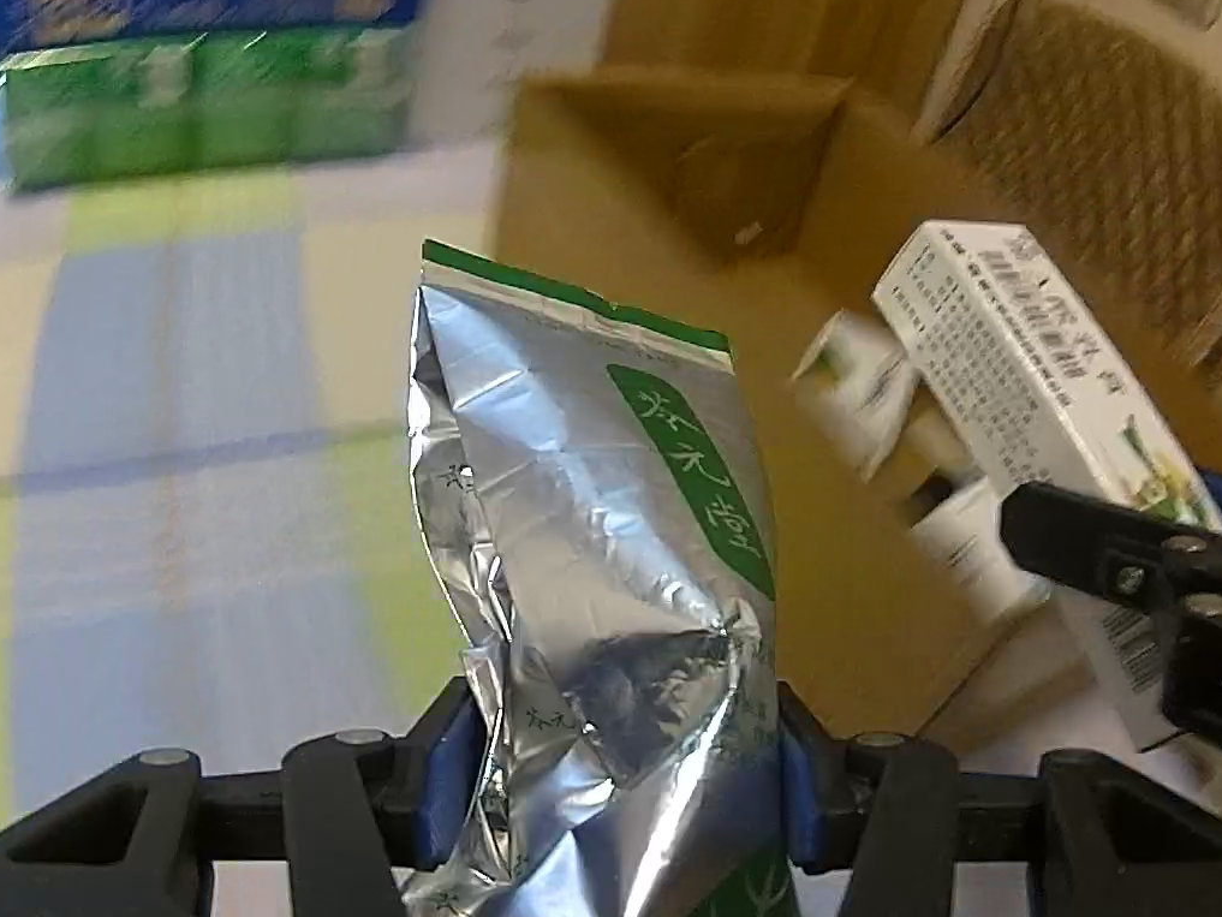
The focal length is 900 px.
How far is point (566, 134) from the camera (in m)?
0.358
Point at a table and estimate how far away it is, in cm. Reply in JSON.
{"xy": [42, 438], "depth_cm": 34.2}
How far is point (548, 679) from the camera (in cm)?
12.6
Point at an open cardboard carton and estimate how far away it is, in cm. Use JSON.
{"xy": [703, 148], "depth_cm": 46.7}
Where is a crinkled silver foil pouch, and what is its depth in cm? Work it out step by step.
Location: (607, 508)
Endpoints: (450, 602), (774, 605)
Span in pixels = sqrt((774 - 450)**2 + (605 - 602)**2) = 324 px
Physical span ~ 4.9 cm
Distance = focal length * physical span / span in pixels = 900 * 4.9 / 324 = 13.6 cm
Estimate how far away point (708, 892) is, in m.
0.114
